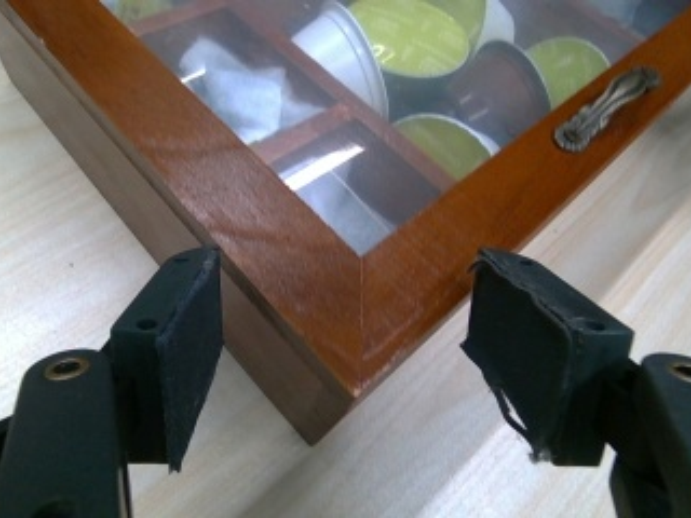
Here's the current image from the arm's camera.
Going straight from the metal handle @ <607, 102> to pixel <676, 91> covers four centimetres.
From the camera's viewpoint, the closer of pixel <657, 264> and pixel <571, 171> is pixel <571, 171>.
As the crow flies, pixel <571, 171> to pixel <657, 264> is eleven centimetres.
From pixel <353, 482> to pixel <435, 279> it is eight centimetres.
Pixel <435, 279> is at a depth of ten centimetres.
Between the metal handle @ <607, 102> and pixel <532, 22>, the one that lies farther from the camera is pixel <532, 22>.
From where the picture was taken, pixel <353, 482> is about fourteen centimetres away.
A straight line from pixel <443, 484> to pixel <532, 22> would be eighteen centimetres long.
